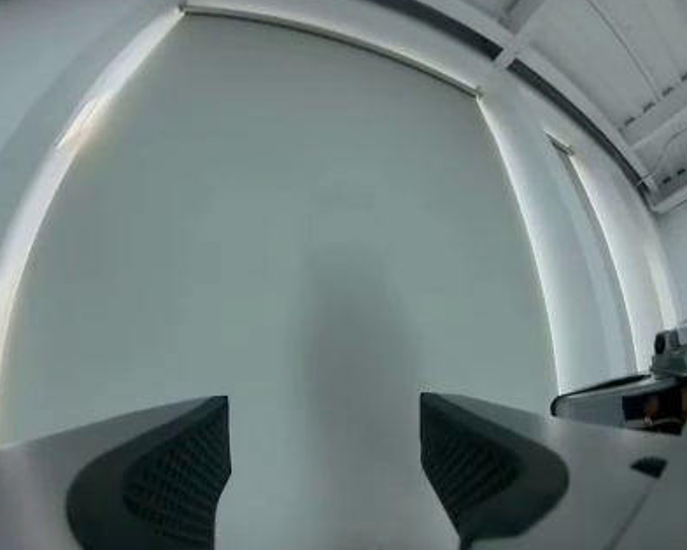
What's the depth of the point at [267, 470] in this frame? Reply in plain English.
Measured from the camera, the point at [267, 470] is 42.4 cm away.

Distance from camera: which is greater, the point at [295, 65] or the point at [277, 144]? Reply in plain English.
Between the point at [295, 65] and the point at [277, 144], the greater distance from the camera belongs to the point at [295, 65].

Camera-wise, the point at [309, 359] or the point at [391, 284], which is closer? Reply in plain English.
Comparing the point at [309, 359] and the point at [391, 284], the smaller distance from the camera belongs to the point at [309, 359].

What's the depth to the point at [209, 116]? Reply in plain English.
The distance between the lens and the point at [209, 116] is 63.2 cm.

